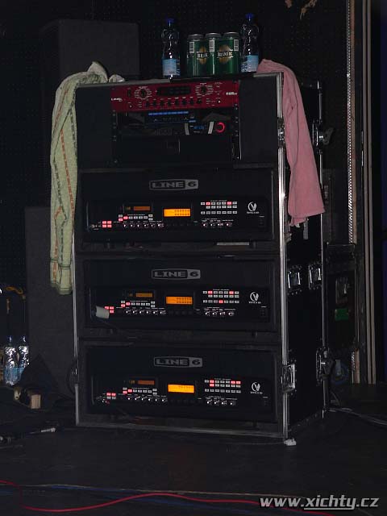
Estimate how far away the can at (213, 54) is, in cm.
440.4
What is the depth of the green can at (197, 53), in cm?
442.3
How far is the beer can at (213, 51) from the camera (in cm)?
440.4
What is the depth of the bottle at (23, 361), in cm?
555.0
